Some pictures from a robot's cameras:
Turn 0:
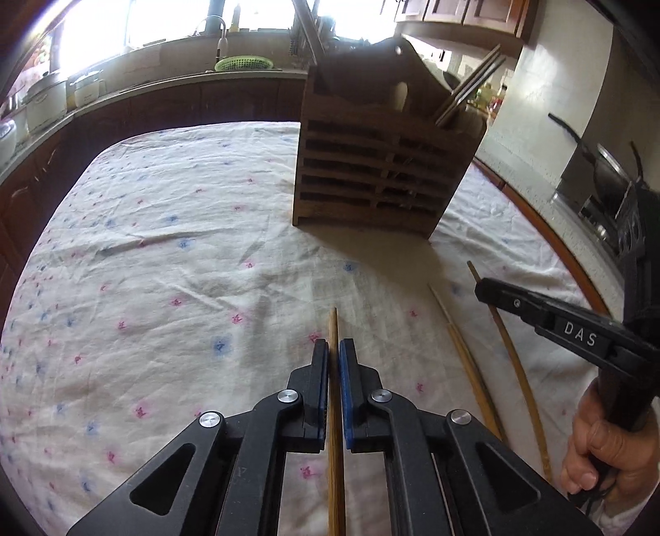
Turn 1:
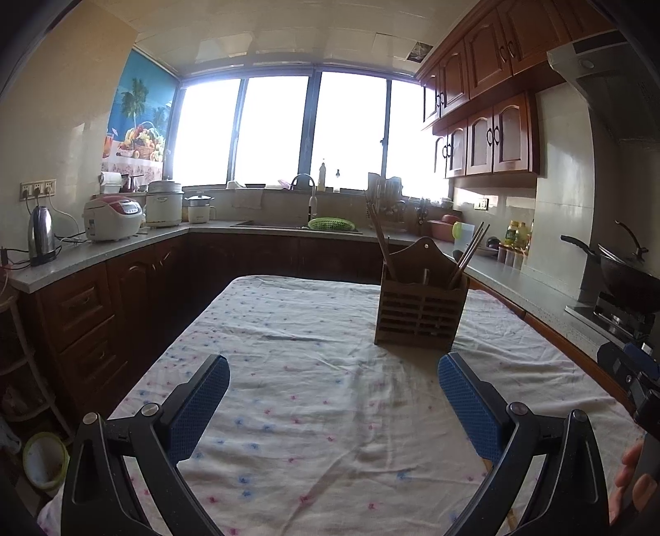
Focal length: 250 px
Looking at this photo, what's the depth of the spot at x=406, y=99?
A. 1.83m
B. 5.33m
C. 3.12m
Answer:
A
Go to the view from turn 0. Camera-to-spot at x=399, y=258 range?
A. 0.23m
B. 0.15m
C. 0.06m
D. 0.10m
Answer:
A
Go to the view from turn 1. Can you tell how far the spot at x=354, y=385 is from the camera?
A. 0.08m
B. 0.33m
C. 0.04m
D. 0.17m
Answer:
B
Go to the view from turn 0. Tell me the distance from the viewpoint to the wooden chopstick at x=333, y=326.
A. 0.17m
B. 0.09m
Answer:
A
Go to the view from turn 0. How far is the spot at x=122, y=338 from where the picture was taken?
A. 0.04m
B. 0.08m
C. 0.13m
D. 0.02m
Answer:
C
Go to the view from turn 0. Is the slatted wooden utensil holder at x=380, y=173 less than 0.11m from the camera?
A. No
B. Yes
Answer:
A
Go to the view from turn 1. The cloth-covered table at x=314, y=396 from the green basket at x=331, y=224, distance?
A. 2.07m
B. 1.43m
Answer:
B
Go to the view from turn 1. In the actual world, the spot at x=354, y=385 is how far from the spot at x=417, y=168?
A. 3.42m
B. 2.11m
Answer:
B
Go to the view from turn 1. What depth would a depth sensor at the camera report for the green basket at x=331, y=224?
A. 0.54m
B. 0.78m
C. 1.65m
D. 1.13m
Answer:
C
